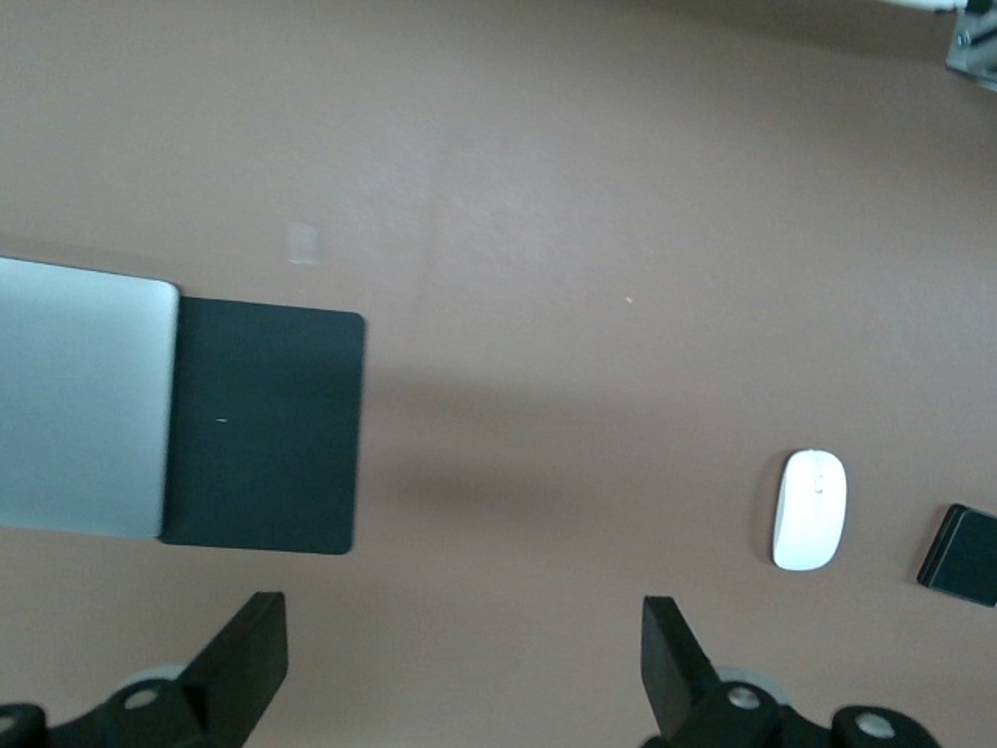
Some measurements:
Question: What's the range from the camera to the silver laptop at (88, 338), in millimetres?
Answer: 463 mm.

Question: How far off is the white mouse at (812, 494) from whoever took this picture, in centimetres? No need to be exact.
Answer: 53 cm.

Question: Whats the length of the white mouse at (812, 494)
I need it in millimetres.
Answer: 110 mm.

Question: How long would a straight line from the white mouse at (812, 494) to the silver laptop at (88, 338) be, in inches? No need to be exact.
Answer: 24 in.

